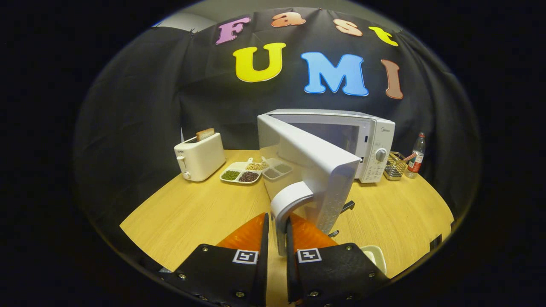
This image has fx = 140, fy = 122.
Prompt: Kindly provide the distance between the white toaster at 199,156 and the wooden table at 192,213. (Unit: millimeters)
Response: approx 240 millimeters

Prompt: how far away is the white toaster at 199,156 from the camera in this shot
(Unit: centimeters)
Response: The depth is 45.9 centimeters.

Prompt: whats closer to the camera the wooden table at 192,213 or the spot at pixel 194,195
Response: The wooden table at 192,213.

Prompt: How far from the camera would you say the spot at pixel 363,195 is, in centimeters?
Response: Close to 36.4 centimeters.

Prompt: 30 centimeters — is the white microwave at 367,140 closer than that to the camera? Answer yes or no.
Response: No.

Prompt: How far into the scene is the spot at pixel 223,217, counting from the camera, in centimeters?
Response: Around 31.7 centimeters.

